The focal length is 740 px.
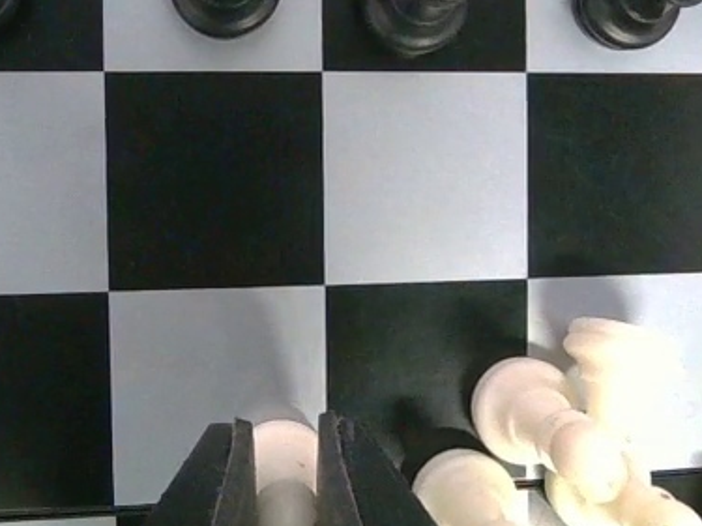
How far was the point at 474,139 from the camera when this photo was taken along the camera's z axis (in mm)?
112

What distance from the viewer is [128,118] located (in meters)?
0.10

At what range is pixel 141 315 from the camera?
0.10 m

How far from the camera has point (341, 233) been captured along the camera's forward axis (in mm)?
110

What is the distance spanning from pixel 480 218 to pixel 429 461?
0.04 metres

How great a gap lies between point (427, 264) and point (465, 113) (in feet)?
0.08

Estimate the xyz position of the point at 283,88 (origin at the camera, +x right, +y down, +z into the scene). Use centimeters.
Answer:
(-1.0, -2.5, 10.5)

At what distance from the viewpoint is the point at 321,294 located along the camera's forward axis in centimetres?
11.0

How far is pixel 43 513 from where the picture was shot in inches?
4.20

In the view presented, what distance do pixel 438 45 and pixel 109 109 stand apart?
48mm

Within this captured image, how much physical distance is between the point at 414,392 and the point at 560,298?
0.089ft

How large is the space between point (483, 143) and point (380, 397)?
0.136 ft

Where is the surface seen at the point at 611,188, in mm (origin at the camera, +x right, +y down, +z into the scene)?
(40, -12, 118)

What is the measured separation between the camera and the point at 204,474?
0.255 ft

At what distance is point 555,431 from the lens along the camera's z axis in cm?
10.1

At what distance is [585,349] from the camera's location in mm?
109

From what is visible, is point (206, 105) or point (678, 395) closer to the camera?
point (206, 105)

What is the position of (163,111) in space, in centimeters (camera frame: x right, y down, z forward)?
(-2.7, -2.2, 10.2)

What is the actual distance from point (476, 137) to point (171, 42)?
4.8 cm
